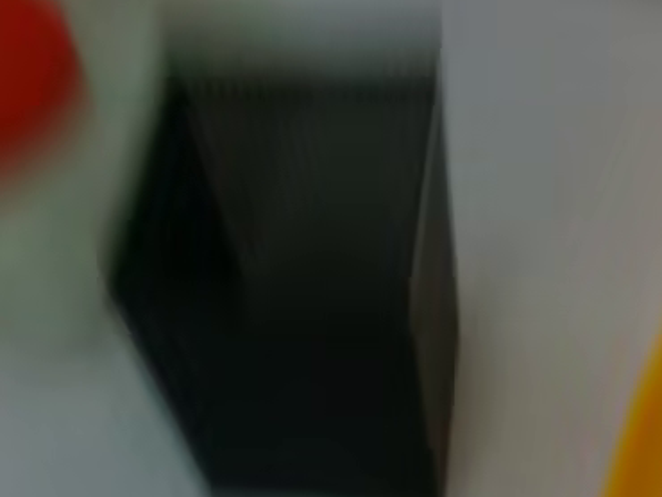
The distance of the surface at (x=464, y=417) from the surface at (x=628, y=481) is about 11.3 cm.
Comparing the surface at (x=551, y=336) and the surface at (x=628, y=481), the more distant object is the surface at (x=551, y=336).
Behind the surface at (x=464, y=417), at a greater camera distance, sits the surface at (x=646, y=38), by 8.4 cm.
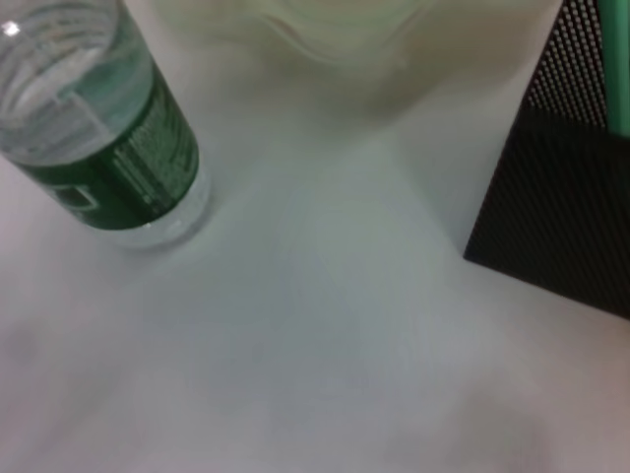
The distance of the surface at (x=462, y=156) from the surface at (x=383, y=252) is about 5.7 cm.
Comparing the surface at (x=435, y=305) and the surface at (x=56, y=102), the more distant object is the surface at (x=435, y=305).
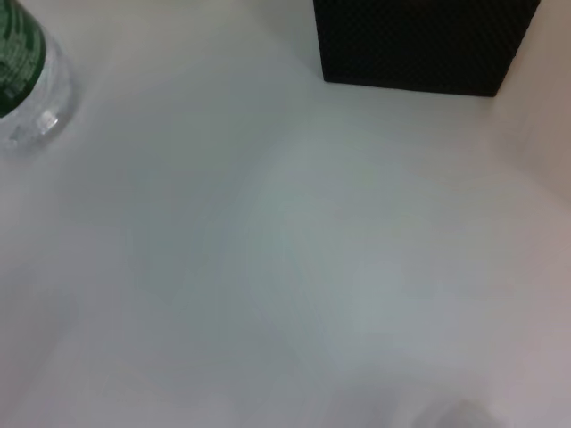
The distance of the surface at (x=6, y=83) from the surface at (x=172, y=275) is about 9.5 cm.
